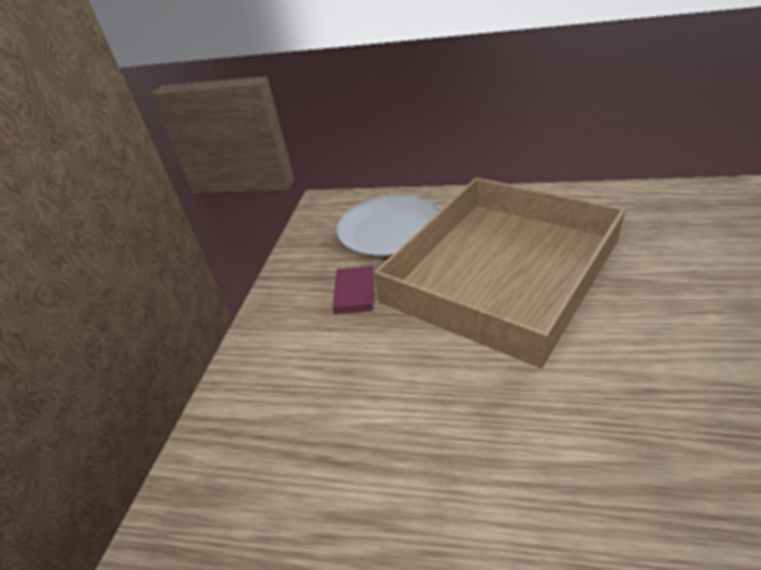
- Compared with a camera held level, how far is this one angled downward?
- ~39°
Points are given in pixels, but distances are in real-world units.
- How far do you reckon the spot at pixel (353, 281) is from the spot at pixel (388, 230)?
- ~167 millimeters
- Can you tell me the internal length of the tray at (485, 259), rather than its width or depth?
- ~301 millimeters
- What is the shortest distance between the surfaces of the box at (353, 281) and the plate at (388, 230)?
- ~27 millimeters
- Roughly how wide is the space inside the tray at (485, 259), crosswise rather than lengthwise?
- ~247 millimeters
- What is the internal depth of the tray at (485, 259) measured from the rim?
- ~55 millimeters
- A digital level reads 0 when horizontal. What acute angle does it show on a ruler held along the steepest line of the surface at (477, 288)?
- ~0°
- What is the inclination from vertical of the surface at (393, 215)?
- ~89°
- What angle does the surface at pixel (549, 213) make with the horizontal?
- ~90°
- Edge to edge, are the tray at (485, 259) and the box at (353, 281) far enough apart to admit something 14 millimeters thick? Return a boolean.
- false
